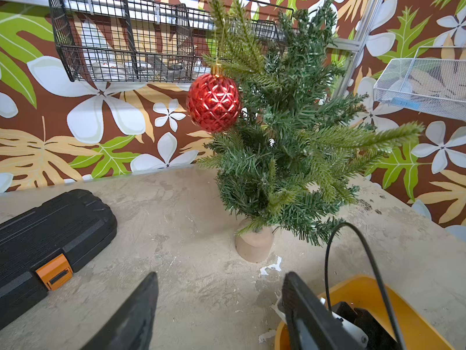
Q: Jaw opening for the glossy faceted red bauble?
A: roughly 54 mm
